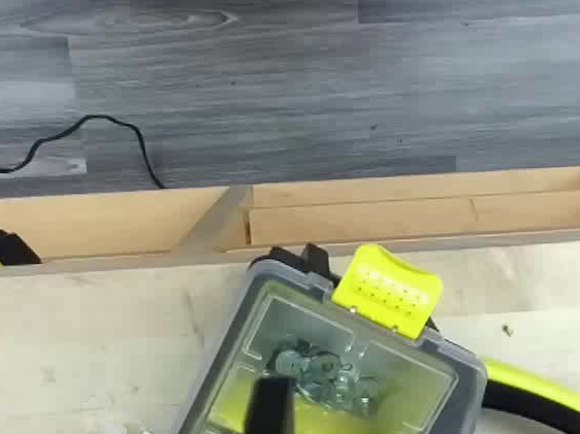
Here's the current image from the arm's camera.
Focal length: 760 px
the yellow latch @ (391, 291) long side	47 millimeters
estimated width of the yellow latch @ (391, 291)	33 millimeters
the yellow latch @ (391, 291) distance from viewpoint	374 millimeters
